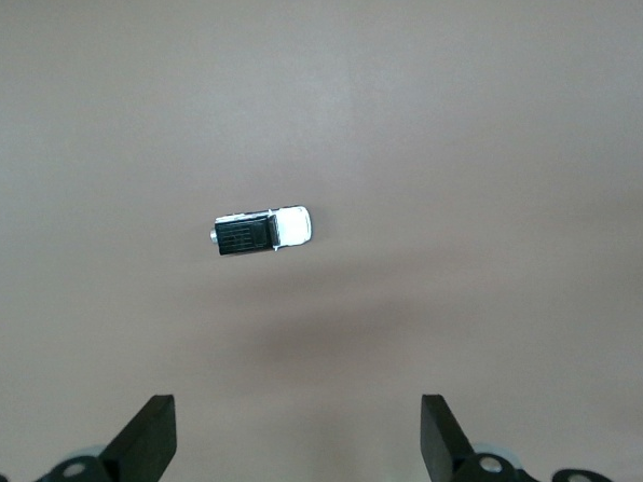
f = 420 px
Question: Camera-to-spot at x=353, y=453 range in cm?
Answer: approx. 64.9 centimetres

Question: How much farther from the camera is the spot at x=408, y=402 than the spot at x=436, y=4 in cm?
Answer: approx. 9.4 centimetres

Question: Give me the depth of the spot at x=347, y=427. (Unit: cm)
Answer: approx. 64.1 centimetres

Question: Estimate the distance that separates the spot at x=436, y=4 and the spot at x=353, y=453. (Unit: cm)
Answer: approx. 65.7 centimetres

